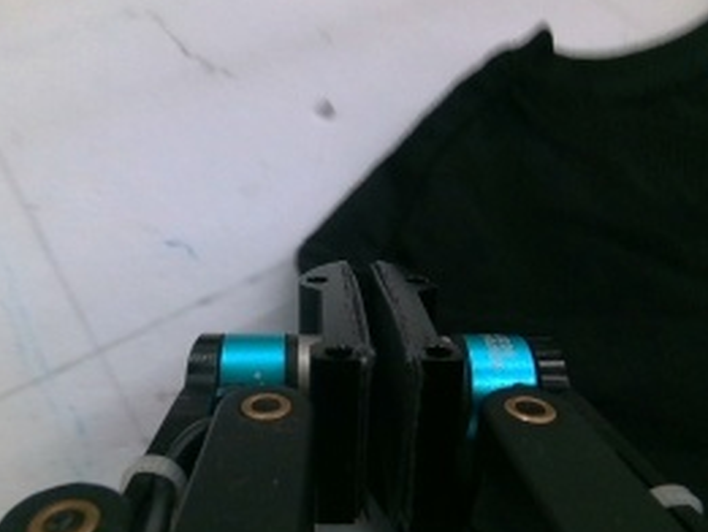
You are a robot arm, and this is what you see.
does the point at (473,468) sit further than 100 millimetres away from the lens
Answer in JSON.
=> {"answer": false}
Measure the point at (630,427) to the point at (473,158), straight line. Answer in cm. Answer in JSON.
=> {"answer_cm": 6.8}
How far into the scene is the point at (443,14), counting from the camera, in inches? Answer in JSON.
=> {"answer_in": 7.8}
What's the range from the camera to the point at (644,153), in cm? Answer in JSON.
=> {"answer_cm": 15.9}
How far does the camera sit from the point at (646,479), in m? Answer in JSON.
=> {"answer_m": 0.066}
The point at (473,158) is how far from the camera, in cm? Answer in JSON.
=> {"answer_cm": 14.5}
